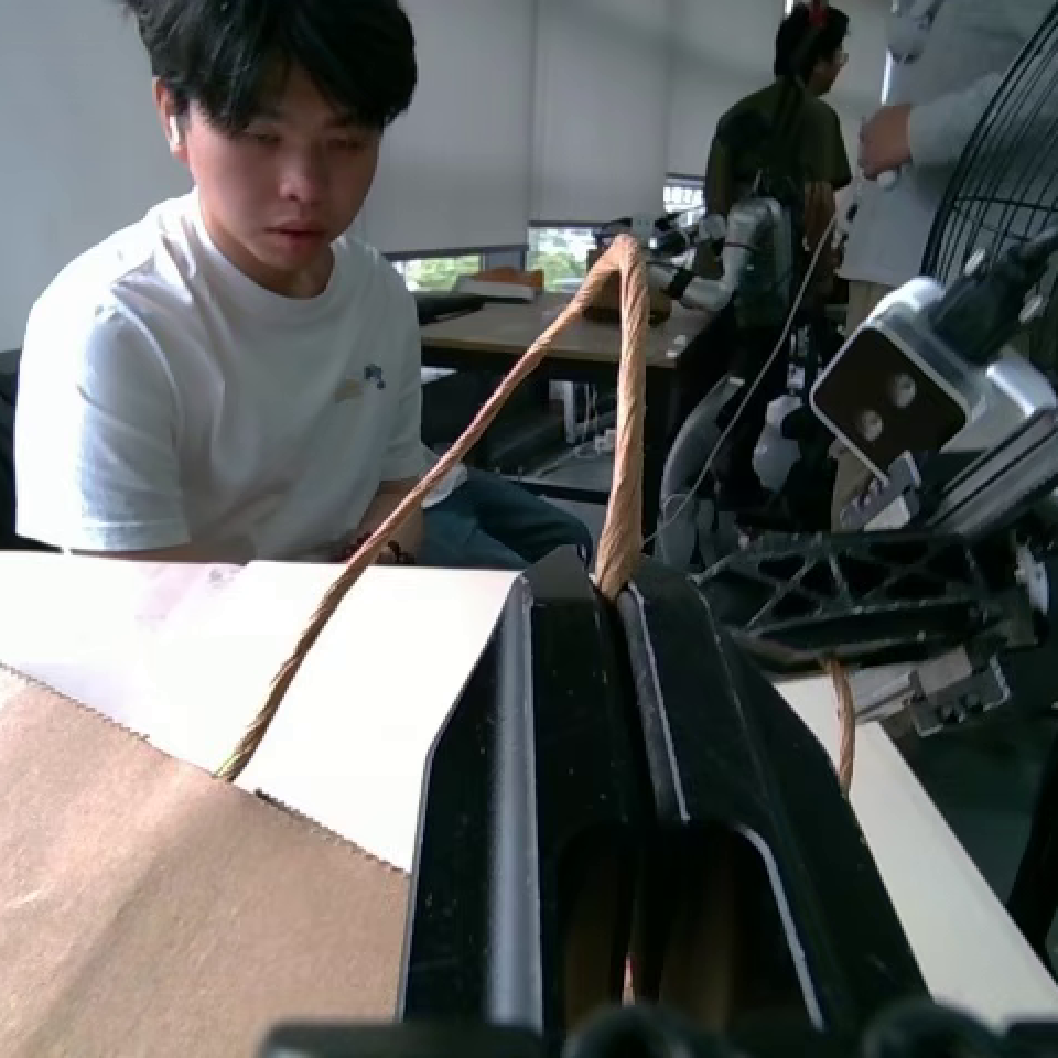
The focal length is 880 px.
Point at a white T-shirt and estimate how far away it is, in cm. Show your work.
Location: (201, 408)
Edge pixels: (22, 364), (420, 391)
Size in pixels = sqrt((420 - 22)^2 + (391 - 364)^2) = 399 px
Real size ≈ 41.1 cm
Depth = focal length * real size / size in pixels = 880 * 41.1 / 399 = 90.6 cm
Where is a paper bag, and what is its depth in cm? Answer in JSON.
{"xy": [45, 887], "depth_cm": 11.7}
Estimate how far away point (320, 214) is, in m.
0.716
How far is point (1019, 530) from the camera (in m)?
0.206
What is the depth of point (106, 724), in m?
0.129
